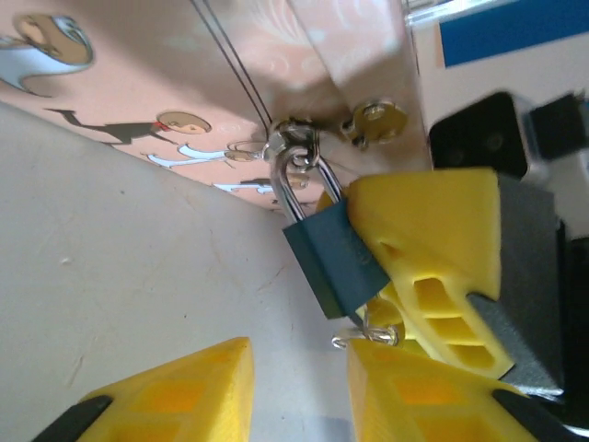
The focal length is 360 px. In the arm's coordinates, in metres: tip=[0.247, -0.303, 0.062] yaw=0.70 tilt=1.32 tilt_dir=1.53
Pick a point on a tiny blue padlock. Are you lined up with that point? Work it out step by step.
Tiny blue padlock: pixel (333, 262)
Where the gripper would land if lowered straight down: (150, 355)
Gap right in the image ~ -0.012 m, ignoring height (the point only appears right of the landing spot because of the viewpoint)
Gap up in the image ~ 0.021 m
Image right, in the arm's axes = (cos(yaw), sin(yaw)) = (cos(0.70), sin(0.70)) = (0.765, 0.644)
Image up, in the arm's axes = (-sin(yaw), cos(yaw)) = (-0.644, 0.765)
Move = gap right * image right + gap up * image up = -0.012 * (0.765, 0.644) + 0.021 * (-0.644, 0.765) = (-0.023, 0.008) m
New position = tip + move = (0.247, -0.303) + (-0.023, 0.008) = (0.224, -0.295) m
Length of the move = sqrt((-0.023)**2 + 0.008**2) = 0.024 m
Lined up (within 0.02 m)? 0.024 >= 0.02, so no
